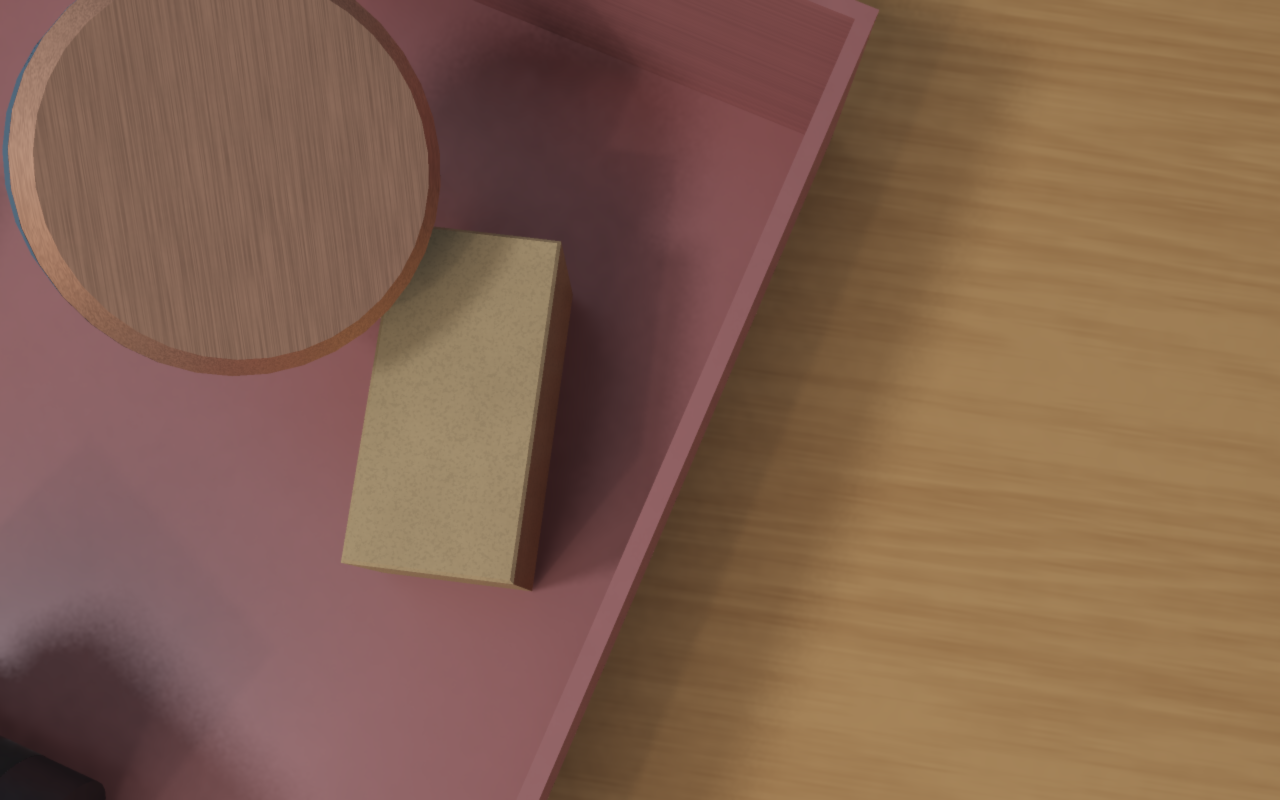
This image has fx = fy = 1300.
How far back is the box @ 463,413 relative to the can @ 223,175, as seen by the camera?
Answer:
Roughly 4.0 cm.
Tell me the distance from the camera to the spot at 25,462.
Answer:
Roughly 34.9 cm.
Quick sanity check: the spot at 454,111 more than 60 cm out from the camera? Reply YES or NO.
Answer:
NO.
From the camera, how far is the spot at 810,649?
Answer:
I'd estimate 34.2 cm.
